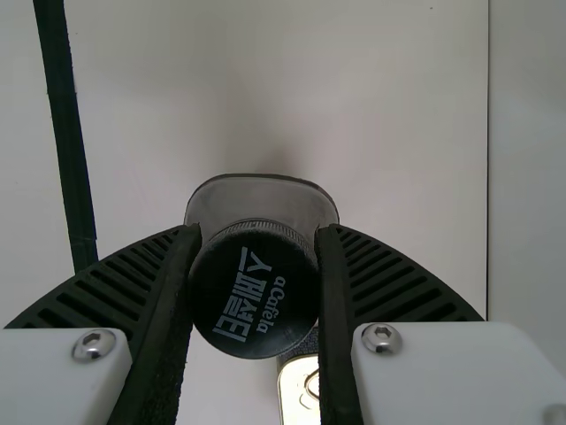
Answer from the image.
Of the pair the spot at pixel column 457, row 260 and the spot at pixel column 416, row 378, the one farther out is the spot at pixel column 457, row 260.
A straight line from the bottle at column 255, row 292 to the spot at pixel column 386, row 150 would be 20 cm long.
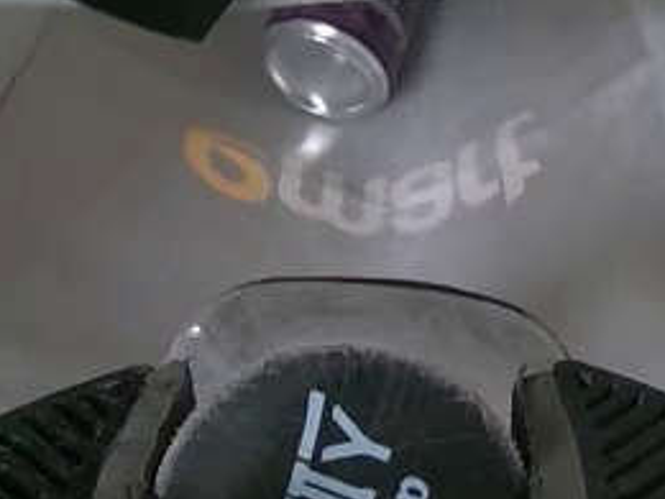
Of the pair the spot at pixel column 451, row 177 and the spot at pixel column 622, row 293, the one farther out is the spot at pixel column 451, row 177.
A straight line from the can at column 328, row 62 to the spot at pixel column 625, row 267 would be 16 cm long.
